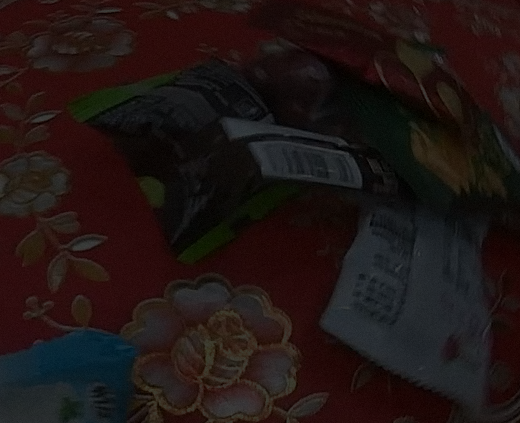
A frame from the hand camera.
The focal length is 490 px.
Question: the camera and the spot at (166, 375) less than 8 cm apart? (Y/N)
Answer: N.

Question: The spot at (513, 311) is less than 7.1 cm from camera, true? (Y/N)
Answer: N.

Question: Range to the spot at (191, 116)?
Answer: 13.6 cm.

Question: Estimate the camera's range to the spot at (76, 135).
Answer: 16.3 cm.

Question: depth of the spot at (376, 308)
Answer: 13.5 cm.

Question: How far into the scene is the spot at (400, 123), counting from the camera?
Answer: 14.9 cm.

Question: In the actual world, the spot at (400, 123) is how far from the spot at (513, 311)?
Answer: 9.2 cm.

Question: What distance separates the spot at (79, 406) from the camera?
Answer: 9.1 cm.

